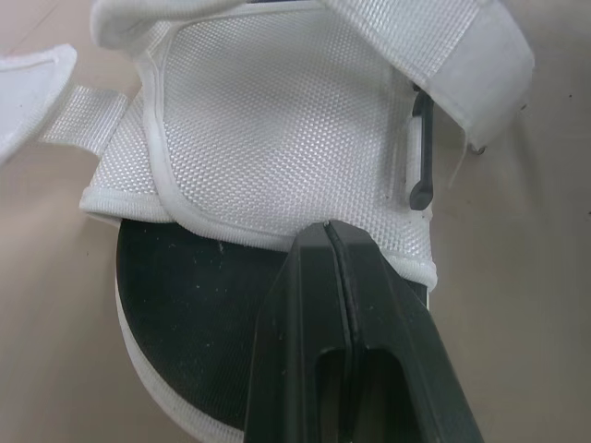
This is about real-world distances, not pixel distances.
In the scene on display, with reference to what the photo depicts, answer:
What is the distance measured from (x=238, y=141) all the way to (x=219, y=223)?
2.6cm

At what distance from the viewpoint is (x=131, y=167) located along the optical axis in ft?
0.351

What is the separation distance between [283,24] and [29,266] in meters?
0.140

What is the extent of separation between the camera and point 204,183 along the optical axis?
0.101 meters

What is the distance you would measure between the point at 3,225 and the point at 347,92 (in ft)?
0.526

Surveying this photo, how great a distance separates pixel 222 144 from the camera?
0.106 m

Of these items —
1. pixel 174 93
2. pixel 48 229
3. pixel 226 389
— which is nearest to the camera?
pixel 226 389

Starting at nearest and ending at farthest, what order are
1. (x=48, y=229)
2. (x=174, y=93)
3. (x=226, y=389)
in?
1. (x=226, y=389)
2. (x=174, y=93)
3. (x=48, y=229)

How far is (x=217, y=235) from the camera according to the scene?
97 millimetres

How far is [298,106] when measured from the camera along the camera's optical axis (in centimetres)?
11.0

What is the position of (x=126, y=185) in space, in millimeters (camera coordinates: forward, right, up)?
(105, -49, 10)

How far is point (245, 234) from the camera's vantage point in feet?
0.312

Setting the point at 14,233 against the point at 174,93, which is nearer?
the point at 174,93

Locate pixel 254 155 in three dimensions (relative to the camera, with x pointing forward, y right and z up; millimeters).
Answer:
(103, -12, 19)

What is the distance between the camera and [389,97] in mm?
108

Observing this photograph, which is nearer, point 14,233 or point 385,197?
point 385,197

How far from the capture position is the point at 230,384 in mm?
82

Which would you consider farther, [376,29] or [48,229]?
[48,229]

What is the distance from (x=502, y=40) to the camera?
96 mm

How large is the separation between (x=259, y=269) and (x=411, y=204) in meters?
0.043

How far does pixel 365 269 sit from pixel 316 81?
0.069 meters

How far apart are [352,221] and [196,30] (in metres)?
0.085

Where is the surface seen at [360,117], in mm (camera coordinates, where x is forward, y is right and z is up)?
(108, 19, 31)
